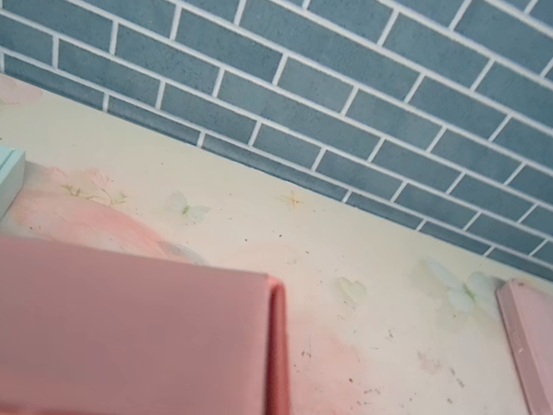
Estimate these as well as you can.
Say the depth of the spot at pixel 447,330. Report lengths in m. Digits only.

0.470

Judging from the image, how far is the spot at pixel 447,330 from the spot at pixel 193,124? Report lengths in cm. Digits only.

38.7

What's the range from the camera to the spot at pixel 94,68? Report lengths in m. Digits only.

0.511

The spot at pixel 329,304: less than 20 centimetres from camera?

No.

